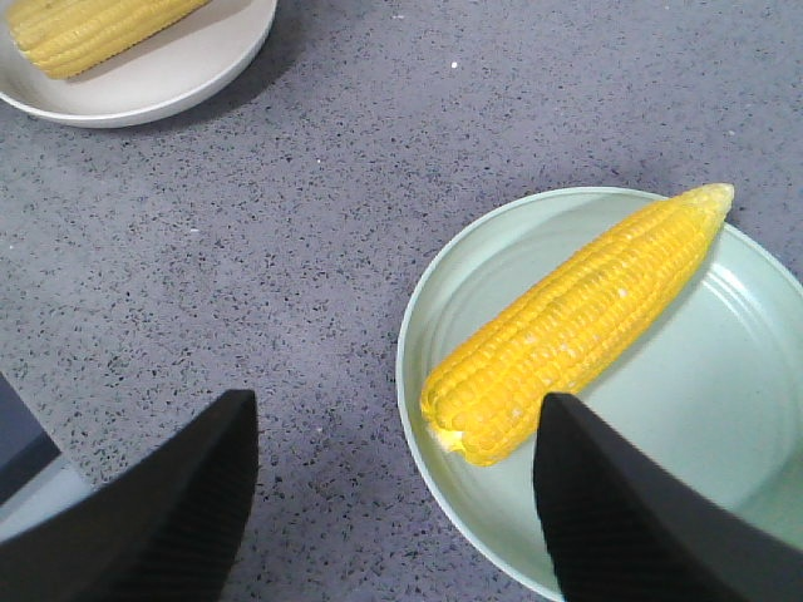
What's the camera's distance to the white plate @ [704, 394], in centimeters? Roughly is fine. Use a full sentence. Looking through the camera, the white plate @ [704, 394] is about 29 cm away.
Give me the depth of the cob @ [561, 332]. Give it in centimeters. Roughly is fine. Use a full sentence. The camera sees the cob @ [561, 332] at a depth of 26 cm.
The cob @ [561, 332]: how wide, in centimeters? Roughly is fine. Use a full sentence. The real width of the cob @ [561, 332] is roughly 5 cm.
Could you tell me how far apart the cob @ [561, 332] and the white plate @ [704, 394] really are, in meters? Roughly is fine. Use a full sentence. A string stretched from the cob @ [561, 332] to the white plate @ [704, 394] would measure 0.09 m.
